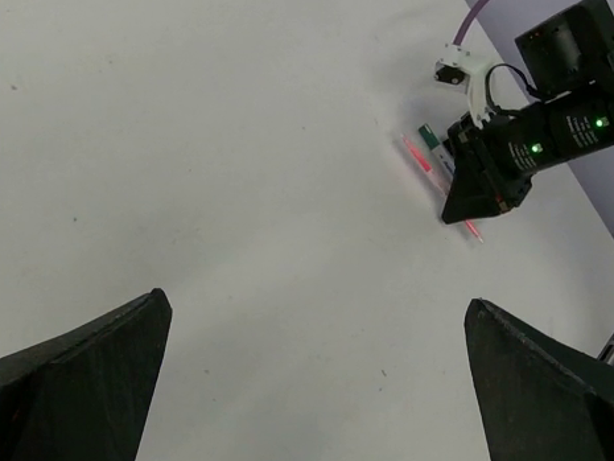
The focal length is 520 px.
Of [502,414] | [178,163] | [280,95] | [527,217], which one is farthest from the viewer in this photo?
[527,217]

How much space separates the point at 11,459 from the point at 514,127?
1.552ft

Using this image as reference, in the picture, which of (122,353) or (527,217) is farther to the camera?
(527,217)

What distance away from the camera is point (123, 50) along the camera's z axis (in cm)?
47.5

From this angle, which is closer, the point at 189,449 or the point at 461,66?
the point at 189,449

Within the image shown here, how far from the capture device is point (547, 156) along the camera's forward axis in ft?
1.505

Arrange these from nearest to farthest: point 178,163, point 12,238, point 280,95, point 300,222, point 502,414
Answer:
1. point 502,414
2. point 12,238
3. point 178,163
4. point 300,222
5. point 280,95

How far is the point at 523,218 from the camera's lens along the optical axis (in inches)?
25.86

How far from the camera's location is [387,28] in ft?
2.131

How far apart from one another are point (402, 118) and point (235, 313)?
31.6 centimetres

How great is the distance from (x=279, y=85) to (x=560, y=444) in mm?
501

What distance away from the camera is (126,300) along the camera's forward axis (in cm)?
40.8

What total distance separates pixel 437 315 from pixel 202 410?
0.869 ft

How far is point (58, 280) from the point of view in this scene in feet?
1.283

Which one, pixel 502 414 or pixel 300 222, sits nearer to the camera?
pixel 502 414

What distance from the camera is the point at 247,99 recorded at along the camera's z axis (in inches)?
20.45

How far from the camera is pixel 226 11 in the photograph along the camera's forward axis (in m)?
0.543

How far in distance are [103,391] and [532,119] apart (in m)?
0.446

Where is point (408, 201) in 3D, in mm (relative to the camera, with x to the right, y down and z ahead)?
(114, -32, 574)

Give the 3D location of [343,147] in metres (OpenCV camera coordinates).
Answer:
(0.040, -0.089, 0.556)

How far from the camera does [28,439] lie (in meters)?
0.085

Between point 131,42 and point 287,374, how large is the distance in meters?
0.329

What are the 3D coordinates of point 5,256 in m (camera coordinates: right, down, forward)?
(-0.216, 0.019, 0.381)
